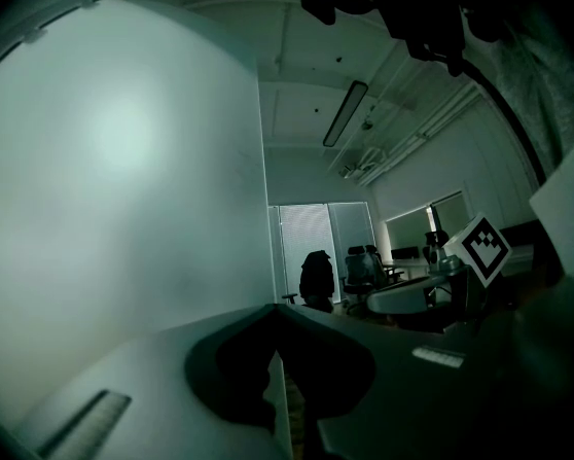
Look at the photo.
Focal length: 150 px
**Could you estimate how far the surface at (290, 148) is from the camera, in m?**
It's roughly 3.659 m from the lens.

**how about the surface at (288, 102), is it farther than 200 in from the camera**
No

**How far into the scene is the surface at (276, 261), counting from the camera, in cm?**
Somewhere near 313.7 cm.

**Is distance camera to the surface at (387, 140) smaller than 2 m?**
No

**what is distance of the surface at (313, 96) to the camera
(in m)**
2.142 m from the camera.

